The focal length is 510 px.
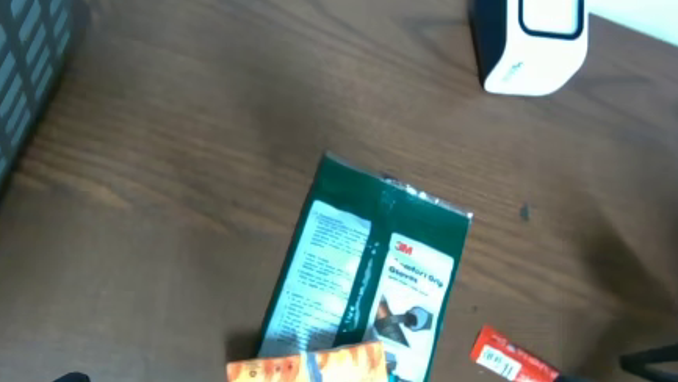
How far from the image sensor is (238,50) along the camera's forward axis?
45.2cm

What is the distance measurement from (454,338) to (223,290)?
19.4 centimetres

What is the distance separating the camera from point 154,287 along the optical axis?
36.3 centimetres

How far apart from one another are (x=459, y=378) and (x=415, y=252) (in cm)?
10.7

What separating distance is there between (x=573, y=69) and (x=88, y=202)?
0.449 m

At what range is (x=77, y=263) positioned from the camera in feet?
1.157

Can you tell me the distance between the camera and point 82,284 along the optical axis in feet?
1.145

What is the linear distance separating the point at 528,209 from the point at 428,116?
12.8 centimetres

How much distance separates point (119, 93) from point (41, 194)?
0.102m

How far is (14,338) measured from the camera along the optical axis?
325 millimetres

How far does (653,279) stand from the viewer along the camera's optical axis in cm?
50.4

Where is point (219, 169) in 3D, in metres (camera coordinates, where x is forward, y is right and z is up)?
(0.409, -0.096, 0.017)

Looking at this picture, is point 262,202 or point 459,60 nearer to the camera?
point 262,202

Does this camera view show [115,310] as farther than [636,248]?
No

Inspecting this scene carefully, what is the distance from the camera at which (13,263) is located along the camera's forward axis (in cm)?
34.0

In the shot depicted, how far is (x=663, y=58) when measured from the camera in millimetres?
619

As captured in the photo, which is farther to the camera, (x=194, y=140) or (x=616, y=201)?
(x=616, y=201)

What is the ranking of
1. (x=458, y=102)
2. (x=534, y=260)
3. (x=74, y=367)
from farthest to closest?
1. (x=458, y=102)
2. (x=534, y=260)
3. (x=74, y=367)

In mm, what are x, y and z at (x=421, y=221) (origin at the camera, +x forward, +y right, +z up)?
(440, 71, -27)

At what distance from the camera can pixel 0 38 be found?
0.259m

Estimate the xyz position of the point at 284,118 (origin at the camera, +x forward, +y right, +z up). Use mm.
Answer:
(442, -48, 62)

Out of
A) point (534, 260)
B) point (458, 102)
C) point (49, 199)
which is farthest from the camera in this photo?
point (458, 102)

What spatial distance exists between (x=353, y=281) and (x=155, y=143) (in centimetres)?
19.1
